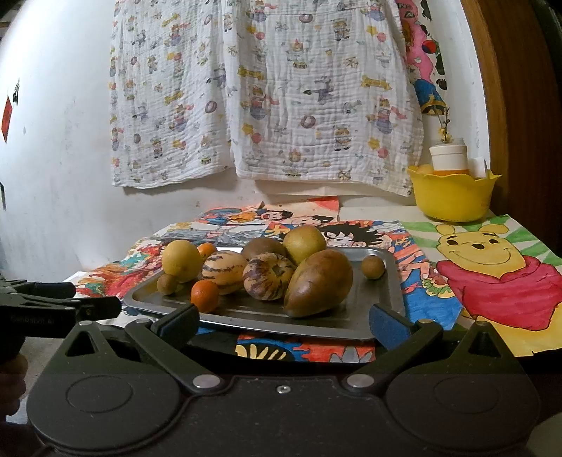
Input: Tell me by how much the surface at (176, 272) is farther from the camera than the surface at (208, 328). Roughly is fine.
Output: 3 inches
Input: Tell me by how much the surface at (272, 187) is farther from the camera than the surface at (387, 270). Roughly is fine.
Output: 15 inches
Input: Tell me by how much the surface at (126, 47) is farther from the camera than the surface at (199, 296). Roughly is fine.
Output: 14 inches
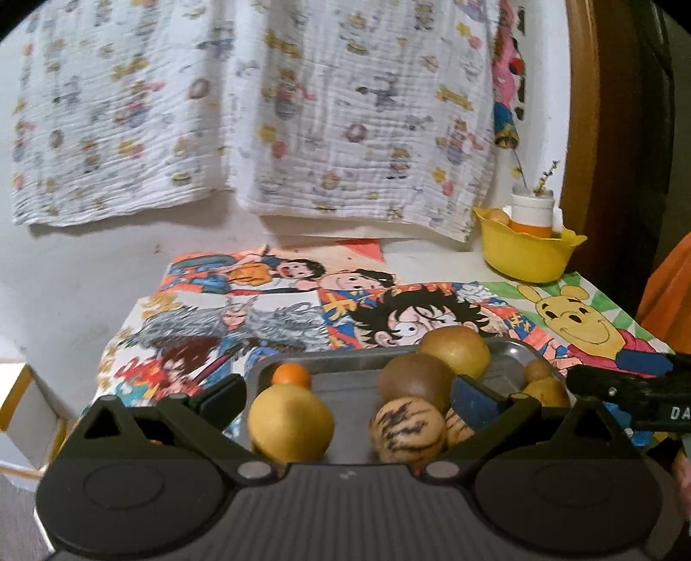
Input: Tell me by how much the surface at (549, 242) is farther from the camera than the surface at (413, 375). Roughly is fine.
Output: 7 inches
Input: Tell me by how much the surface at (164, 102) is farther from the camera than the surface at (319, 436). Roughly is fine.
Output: 7 inches
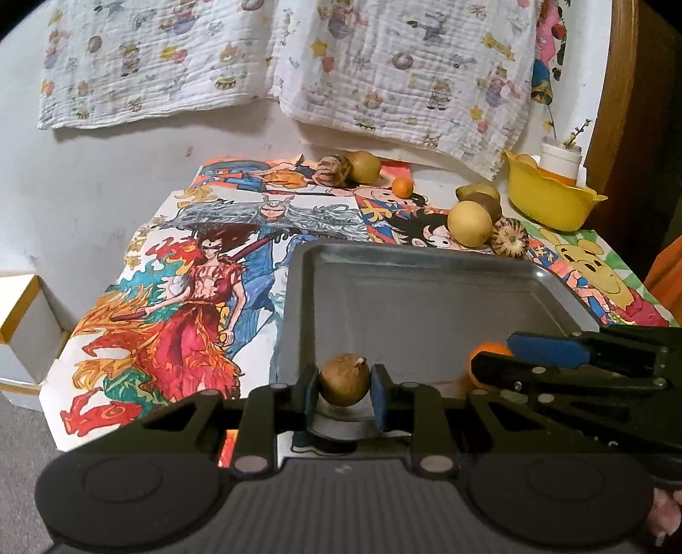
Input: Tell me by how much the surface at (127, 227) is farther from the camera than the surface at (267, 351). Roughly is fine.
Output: 13 inches
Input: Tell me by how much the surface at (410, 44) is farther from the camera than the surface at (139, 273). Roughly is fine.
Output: 6 inches
